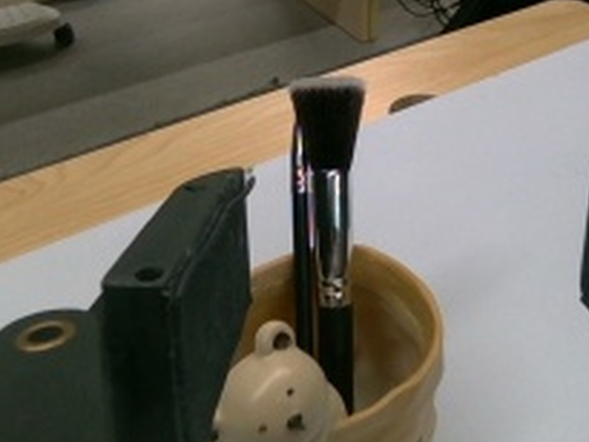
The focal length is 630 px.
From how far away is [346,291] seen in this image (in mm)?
213

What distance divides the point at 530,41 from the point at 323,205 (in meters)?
0.384

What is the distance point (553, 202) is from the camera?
0.338m

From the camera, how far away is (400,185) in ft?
1.170

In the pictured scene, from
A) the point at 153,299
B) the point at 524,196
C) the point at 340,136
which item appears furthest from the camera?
the point at 524,196

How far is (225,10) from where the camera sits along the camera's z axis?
189.5 centimetres

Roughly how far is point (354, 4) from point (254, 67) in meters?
0.331

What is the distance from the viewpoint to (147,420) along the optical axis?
0.078 meters

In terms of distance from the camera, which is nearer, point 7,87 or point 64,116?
point 64,116

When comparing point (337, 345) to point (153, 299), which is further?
point (337, 345)

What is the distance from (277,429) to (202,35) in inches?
69.18

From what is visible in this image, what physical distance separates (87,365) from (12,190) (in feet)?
1.225

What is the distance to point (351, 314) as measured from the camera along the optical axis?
21.4cm

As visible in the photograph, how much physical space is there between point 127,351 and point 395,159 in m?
0.315

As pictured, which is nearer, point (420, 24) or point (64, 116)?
point (64, 116)

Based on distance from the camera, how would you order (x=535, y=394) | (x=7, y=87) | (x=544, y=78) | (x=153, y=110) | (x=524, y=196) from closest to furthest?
(x=535, y=394)
(x=524, y=196)
(x=544, y=78)
(x=153, y=110)
(x=7, y=87)

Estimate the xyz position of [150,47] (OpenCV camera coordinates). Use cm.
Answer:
(-39.5, -48.5, 174.8)

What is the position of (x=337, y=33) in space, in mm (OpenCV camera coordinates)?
(126, -543, 1762)

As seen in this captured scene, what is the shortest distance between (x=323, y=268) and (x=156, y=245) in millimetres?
134

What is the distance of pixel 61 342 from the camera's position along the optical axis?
7.0 cm

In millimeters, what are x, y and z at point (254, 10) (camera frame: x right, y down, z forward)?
(-120, -647, 1886)

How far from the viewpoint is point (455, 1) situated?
180.1 centimetres

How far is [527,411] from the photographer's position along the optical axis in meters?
0.251
